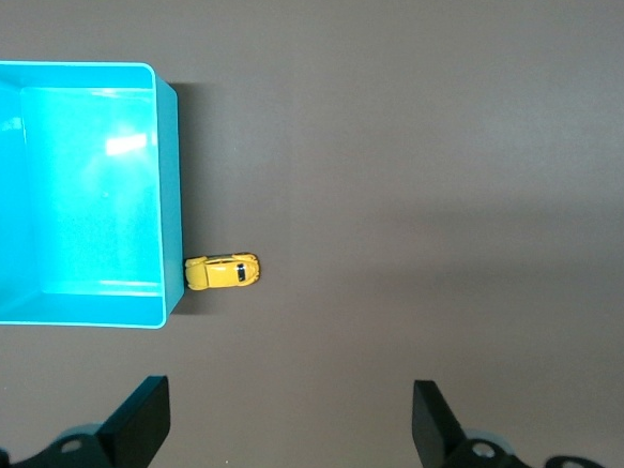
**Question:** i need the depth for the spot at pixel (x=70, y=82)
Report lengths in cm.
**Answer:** Around 56cm

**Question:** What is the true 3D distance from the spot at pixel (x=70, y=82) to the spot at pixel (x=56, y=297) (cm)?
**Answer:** Around 31cm

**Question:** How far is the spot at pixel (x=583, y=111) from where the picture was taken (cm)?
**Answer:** Around 57cm

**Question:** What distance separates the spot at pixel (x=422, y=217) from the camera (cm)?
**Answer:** Around 60cm

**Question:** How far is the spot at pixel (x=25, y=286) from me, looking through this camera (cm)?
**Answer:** Around 60cm

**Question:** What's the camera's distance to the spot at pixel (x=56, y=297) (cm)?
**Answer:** Around 62cm

